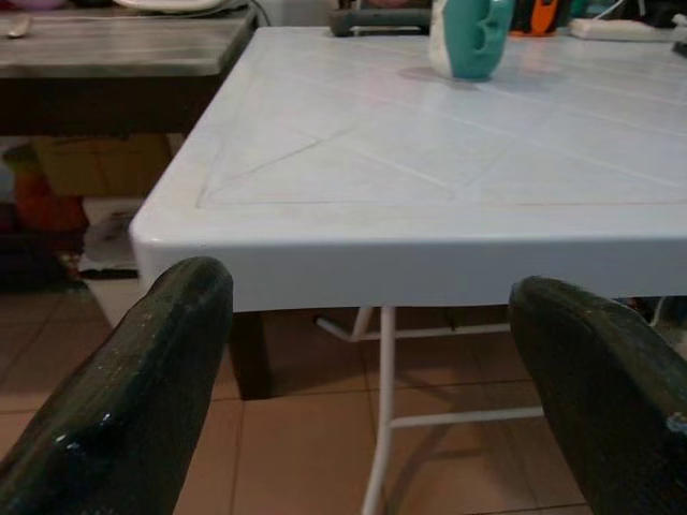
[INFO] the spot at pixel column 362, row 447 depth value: 89 cm.
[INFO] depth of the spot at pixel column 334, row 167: 27 cm.
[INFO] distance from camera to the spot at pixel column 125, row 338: 7 cm.
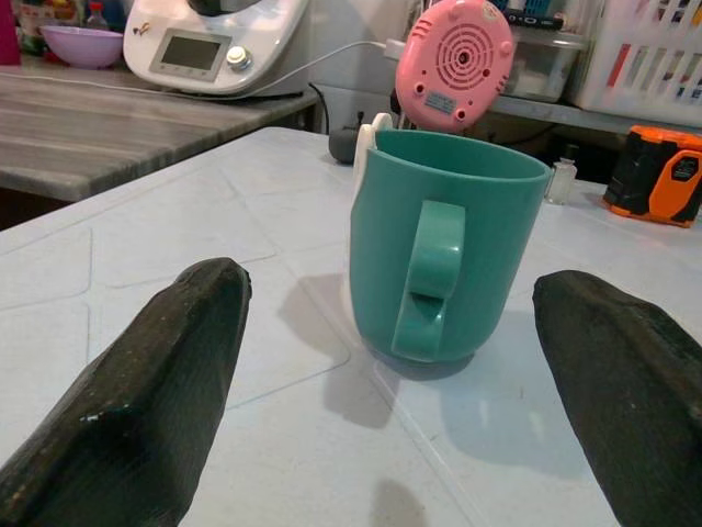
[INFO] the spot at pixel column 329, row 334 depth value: 22 cm.
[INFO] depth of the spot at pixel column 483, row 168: 22 cm.
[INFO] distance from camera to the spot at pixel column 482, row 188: 16 cm.
